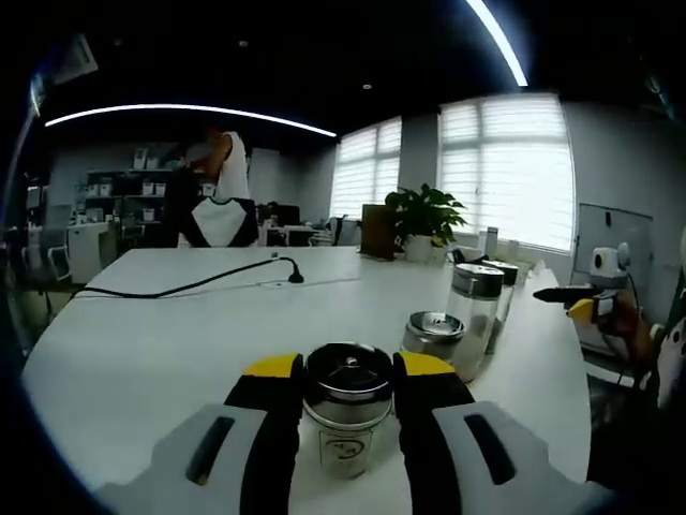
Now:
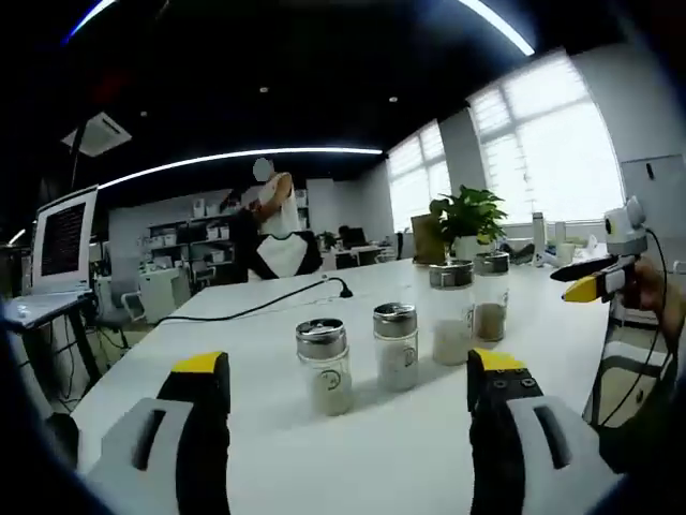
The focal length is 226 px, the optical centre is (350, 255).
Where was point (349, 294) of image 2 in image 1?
[300, 279]
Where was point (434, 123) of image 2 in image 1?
[397, 120]
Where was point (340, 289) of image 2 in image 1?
[290, 271]
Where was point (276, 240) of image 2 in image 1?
[213, 204]
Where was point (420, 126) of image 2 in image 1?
[383, 119]
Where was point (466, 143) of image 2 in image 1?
[425, 146]
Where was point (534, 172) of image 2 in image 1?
[491, 189]
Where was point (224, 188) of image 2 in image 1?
[171, 141]
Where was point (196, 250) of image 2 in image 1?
[129, 205]
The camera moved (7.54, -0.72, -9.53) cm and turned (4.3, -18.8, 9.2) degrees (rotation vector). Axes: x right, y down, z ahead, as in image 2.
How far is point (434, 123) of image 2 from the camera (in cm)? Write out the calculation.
Match in image 1: (397, 120)
Lens distortion: too large to triangulate
Estimated depth ≈ 304.9 cm
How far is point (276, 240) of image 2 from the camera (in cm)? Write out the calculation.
Match in image 1: (213, 204)
Lens distortion: too large to triangulate
Estimated depth ≈ 138.1 cm
